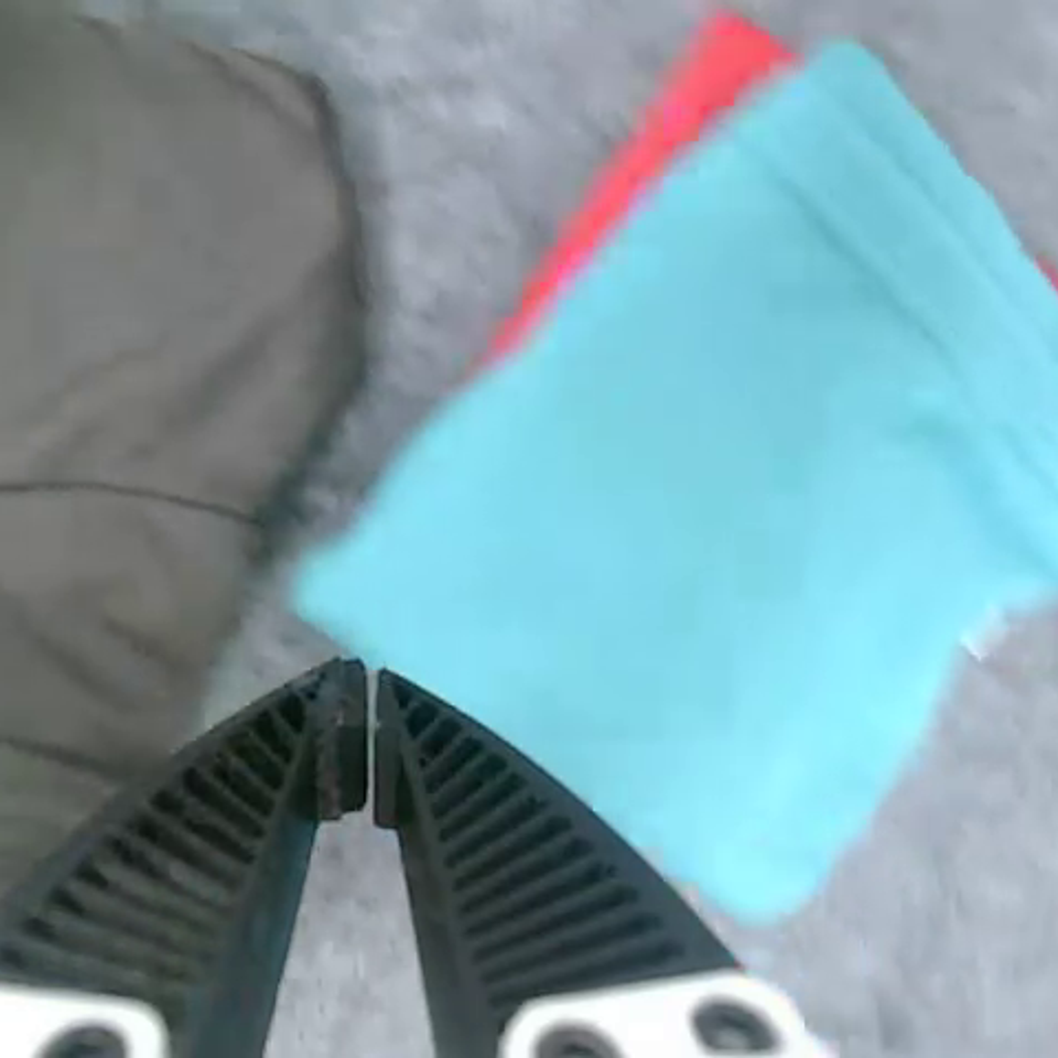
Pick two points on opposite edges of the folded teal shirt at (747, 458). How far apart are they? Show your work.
Actual size ≈ 13.7 cm
Edges: (527, 290), (982, 639)
Size in pixels = √((982 − 527)² + (639 − 290)²) = 573 px
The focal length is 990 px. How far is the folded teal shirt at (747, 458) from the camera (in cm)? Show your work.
Depth = focal length × actual size ÷ size in pixels = 990 × 13.7 ÷ 573 = 23.7 cm
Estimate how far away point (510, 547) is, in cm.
21.5
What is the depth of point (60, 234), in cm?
23.0
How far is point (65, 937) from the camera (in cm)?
8.2
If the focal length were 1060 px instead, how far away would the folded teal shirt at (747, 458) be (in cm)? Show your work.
Depth = focal length × actual size ÷ size in pixels = 1060 × 13.7 ÷ 573 = 25.3 cm
